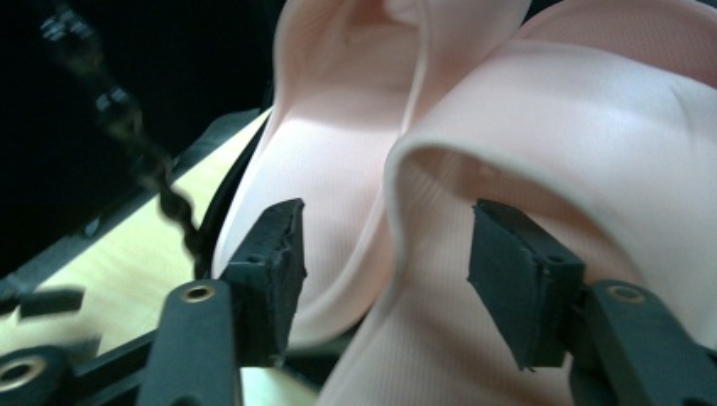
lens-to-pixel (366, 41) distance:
8.3 in
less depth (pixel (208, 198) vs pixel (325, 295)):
pixel (325, 295)
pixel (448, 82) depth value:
6.5 in
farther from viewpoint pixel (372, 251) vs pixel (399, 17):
pixel (399, 17)
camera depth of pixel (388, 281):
6.3 in
